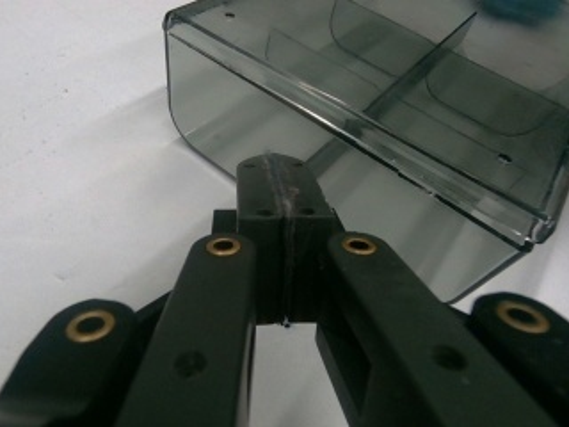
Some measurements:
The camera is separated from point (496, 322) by 6.0 centimeters.
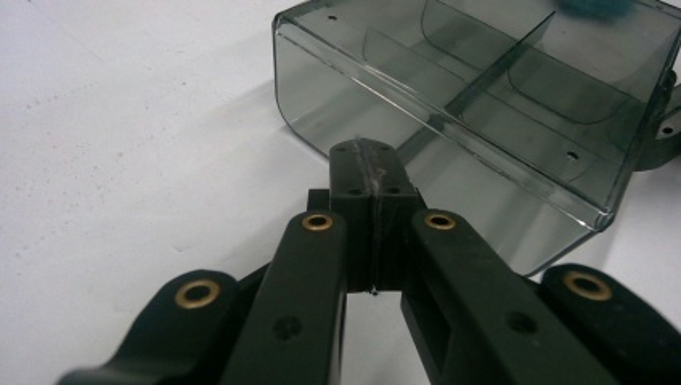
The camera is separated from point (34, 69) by 16.0 centimeters.
